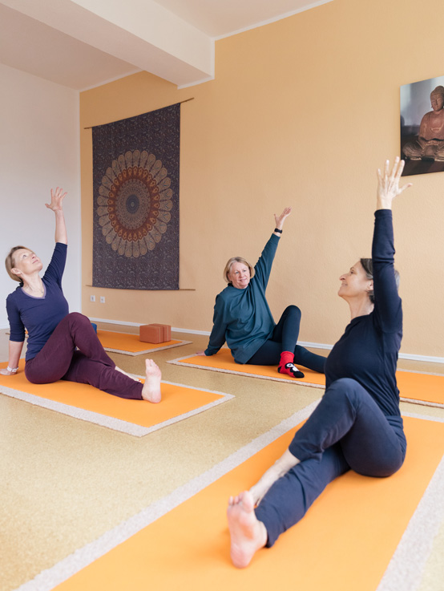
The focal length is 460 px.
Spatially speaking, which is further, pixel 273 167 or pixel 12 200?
pixel 12 200

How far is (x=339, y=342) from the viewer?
1.70 m

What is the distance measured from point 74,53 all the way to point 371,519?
212 inches

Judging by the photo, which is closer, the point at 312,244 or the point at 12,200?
the point at 312,244

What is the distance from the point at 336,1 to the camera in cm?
398

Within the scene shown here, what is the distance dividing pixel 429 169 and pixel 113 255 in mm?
3782

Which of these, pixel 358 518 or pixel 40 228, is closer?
pixel 358 518

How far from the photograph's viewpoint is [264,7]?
414cm

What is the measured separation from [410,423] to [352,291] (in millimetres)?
871

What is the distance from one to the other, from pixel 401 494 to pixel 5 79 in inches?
233

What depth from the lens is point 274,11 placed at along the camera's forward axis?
421 cm

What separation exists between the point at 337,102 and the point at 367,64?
1.19 feet

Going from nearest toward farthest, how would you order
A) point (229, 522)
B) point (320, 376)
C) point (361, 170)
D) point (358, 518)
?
point (229, 522), point (358, 518), point (320, 376), point (361, 170)

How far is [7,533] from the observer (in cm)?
131

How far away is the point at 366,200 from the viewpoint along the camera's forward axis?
12.9 feet

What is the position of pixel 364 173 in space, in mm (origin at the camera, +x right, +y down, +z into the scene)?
(1214, -1040, 3924)

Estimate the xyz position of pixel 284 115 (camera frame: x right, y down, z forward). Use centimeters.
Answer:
(59, -170, 434)

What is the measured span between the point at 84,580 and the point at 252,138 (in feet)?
13.6

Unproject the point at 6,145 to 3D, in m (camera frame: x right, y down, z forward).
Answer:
(-2.54, -1.77, 5.42)

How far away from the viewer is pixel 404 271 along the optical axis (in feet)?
12.4

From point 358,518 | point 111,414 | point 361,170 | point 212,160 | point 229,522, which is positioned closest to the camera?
point 229,522

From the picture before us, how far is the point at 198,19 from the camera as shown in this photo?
437 cm

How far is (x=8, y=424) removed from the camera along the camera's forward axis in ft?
7.19
